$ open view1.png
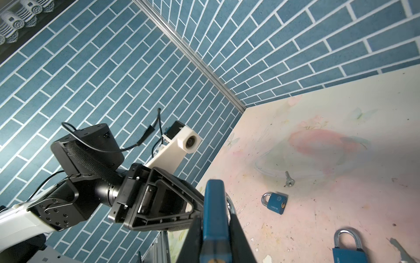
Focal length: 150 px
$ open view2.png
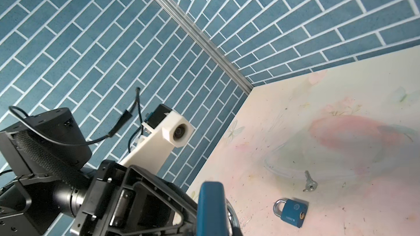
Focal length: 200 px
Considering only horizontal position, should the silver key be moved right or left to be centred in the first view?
left

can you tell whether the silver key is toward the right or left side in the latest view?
right

